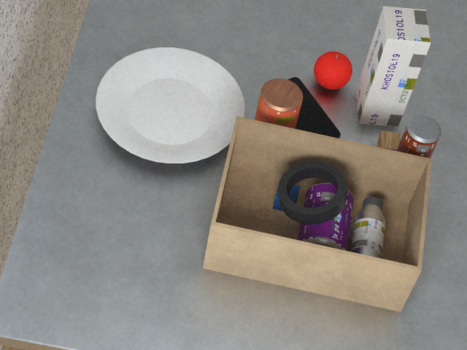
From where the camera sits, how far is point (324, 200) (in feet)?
5.36

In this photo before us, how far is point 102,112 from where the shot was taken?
5.739 ft

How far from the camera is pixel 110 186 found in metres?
1.70

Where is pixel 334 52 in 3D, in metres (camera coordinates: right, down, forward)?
(0.169, -0.205, 1.837)

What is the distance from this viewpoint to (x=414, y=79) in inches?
68.25

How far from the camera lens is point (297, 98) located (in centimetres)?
168.1

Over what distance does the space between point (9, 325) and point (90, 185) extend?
0.26 m

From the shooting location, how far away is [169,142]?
5.748 ft

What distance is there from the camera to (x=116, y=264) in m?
1.62

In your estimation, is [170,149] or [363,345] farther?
[170,149]

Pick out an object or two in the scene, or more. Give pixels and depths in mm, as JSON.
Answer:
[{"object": "bottle", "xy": [369, 229], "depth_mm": 1645}, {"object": "box", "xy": [392, 65], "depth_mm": 1707}]

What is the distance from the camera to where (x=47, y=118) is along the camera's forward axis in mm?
2456

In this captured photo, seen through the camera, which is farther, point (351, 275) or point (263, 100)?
point (263, 100)

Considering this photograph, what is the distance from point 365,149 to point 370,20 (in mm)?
401

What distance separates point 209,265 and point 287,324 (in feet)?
0.47

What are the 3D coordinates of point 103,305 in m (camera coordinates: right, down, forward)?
(-0.185, 0.187, 1.575)

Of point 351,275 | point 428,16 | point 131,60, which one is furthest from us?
point 428,16

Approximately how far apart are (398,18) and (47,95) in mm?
981
